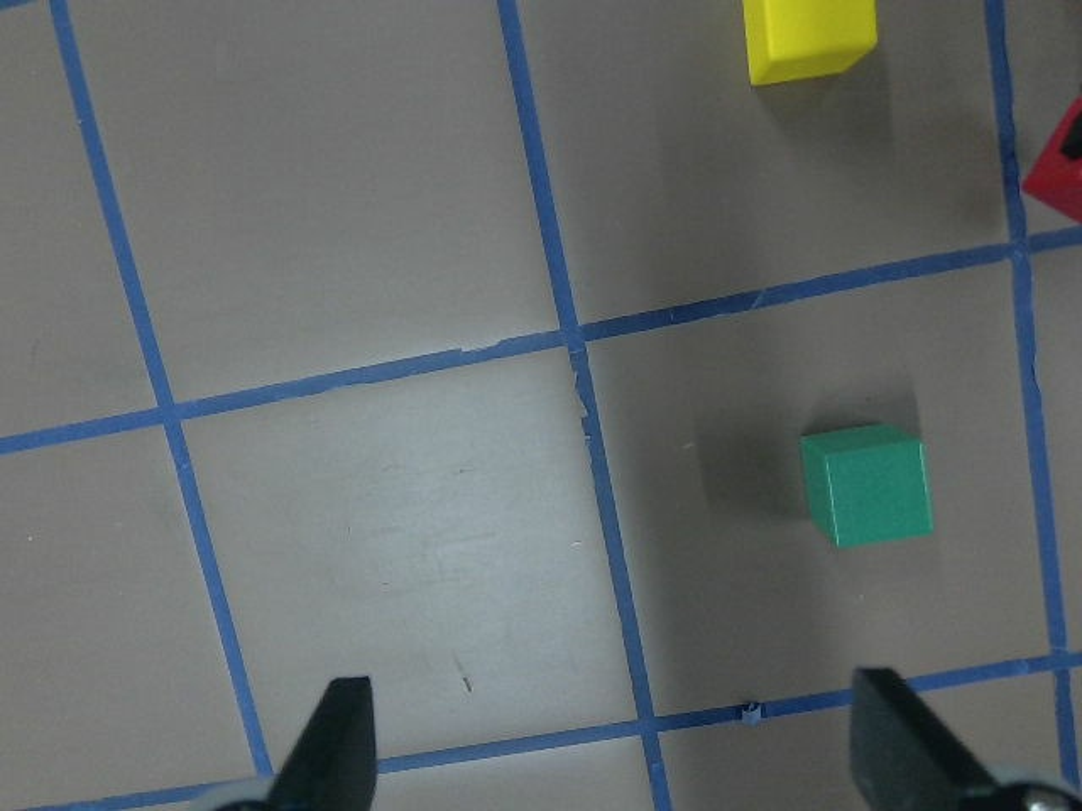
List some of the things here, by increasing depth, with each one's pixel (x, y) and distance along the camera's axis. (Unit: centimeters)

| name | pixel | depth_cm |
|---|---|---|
| yellow cube | [785, 39] | 35.8 |
| green cube | [868, 484] | 39.1 |

